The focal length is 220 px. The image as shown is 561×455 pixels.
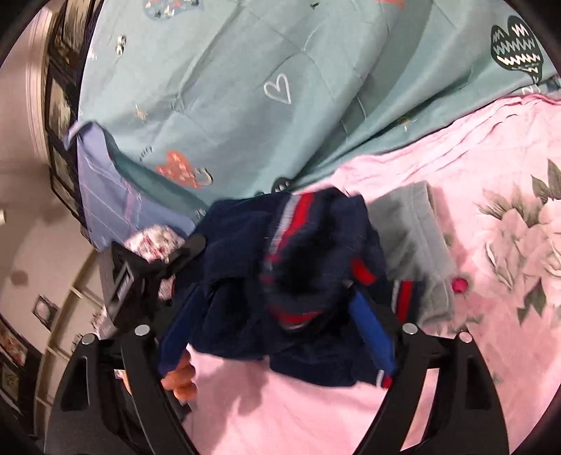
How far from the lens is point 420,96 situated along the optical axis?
0.202m

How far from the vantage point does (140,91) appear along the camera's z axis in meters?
0.320

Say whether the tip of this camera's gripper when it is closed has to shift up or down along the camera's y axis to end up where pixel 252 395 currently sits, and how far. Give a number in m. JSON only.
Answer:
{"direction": "down", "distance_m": 0.160}

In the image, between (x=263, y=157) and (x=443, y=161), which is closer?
(x=443, y=161)

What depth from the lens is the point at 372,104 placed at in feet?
0.809

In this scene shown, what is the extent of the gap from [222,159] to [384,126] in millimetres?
320

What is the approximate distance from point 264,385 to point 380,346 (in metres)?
0.191

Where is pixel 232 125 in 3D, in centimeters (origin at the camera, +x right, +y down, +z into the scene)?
(-8.1, -18.7, 35.4)

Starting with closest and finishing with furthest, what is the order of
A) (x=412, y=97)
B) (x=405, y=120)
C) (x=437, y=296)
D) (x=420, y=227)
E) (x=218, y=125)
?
(x=437, y=296)
(x=420, y=227)
(x=412, y=97)
(x=405, y=120)
(x=218, y=125)

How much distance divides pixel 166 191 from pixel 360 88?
1.852 feet

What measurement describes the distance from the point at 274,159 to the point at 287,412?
38.8 cm

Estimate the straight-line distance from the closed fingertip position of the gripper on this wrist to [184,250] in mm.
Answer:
101

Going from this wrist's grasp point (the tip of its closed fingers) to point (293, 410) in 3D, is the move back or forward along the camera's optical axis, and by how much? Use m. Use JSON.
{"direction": "forward", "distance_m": 0.024}

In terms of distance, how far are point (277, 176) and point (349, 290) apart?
0.323 metres

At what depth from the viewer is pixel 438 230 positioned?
0.126m

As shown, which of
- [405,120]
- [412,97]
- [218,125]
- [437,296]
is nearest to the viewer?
[437,296]

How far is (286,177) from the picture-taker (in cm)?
38.2

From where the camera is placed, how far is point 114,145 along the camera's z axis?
453 millimetres

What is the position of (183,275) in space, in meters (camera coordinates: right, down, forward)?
(-0.084, 0.042, 0.177)

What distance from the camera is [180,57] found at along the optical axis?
10.21 inches

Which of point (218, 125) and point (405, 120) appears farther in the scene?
point (218, 125)

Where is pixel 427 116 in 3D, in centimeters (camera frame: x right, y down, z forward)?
(20.5, -15.3, 21.0)

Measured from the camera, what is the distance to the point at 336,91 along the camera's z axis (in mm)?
240

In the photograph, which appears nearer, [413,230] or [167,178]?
[413,230]

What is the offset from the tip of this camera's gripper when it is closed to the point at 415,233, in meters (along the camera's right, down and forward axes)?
(0.102, -0.032, 0.008)

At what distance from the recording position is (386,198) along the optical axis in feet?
0.590

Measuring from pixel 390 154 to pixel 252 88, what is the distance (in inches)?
9.10
